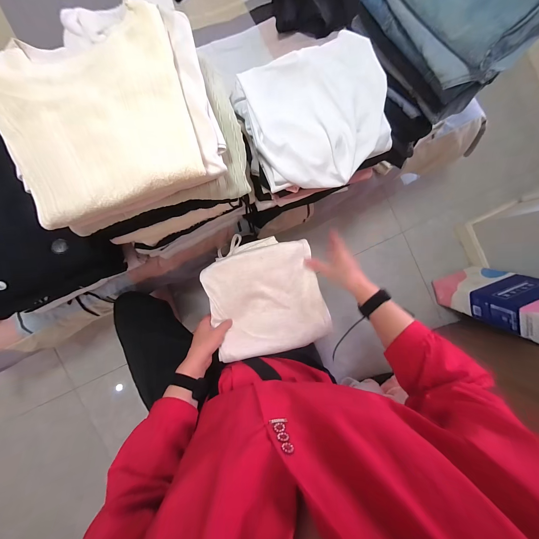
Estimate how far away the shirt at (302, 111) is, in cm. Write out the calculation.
Opposite edges: (251, 147), (387, 90)
Physical size ≈ 27.6 cm
Size in the image = √((387 − 251)² + (147 − 90)²) = 147 px
Focal length ≈ 240 px
Distance = focal length × physical size / size in the image = 240 × 27.6 / 147 = 45.1 cm
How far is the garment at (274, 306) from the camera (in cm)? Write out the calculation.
Opposite edges: (238, 235), (268, 355)
Physical size ≈ 27.3 cm
Size in the image = √((268 − 238)² + (355 − 235)²) = 124 px
Distance = focal length × physical size / size in the image = 240 × 27.3 / 124 = 52.8 cm
